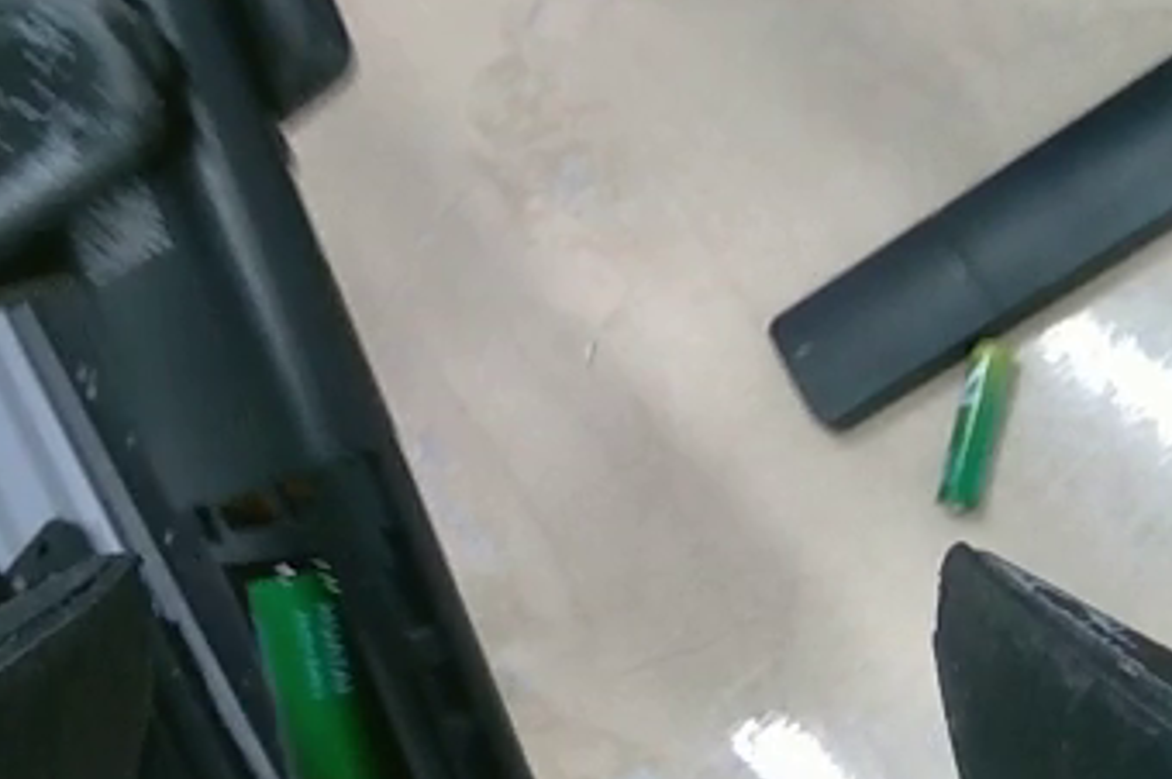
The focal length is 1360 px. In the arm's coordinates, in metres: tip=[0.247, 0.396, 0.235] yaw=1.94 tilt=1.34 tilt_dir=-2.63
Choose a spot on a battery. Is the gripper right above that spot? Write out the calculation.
Battery: pixel (329, 739)
Where the gripper would land: (538, 580)
Error right in the picture ≈ -0.022 m
Error up in the picture ≈ -0.017 m
Picture right, in the arm's axes = (cos(yaw), sin(yaw)) = (cos(1.94), sin(1.94)) = (-0.361, 0.933)
Picture up, in the arm's axes = (-sin(yaw), cos(yaw)) = (-0.933, -0.361)
Move = error right × picture right + error up × picture up = -0.022 × (-0.361, 0.933) + (-0.017) × (-0.933, -0.361) = (0.024, -0.014) m
Target = tip + move = (0.247, 0.396) + (0.024, -0.014) = (0.271, 0.382) m
Length of the move = √(0.024² + (-0.014)²) = 0.028 m
Lined up (within 0.02 m)? 0.028 ≥ 0.02, so no
